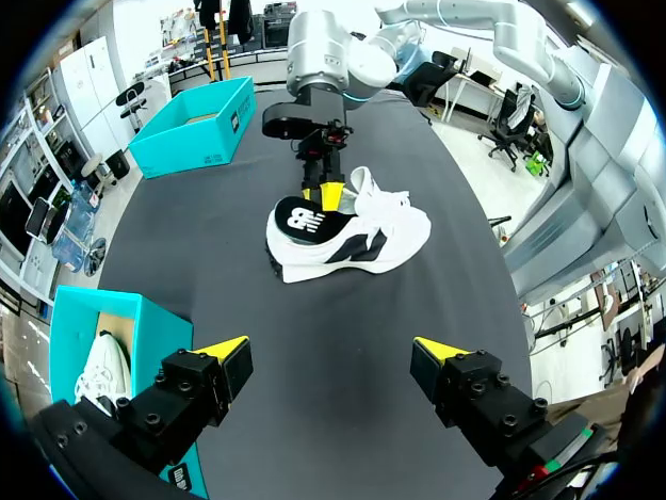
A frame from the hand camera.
The surface at [171, 259] lies at roughly 14.2 in from the camera.
Compared with the surface at [323, 276], the surface at [500, 179] is farther from the lens by 60.1 in.
Given the surface at [270, 308] and the surface at [303, 398], the farther one from the lens is the surface at [270, 308].
Measured from the camera, the surface at [210, 274] is 14.0 in away.
